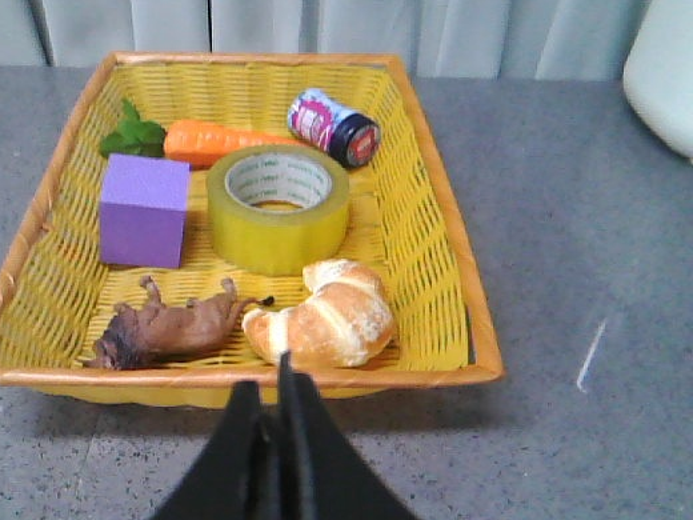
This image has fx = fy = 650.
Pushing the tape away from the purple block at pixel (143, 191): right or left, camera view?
right
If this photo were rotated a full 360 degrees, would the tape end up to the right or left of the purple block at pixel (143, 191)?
right
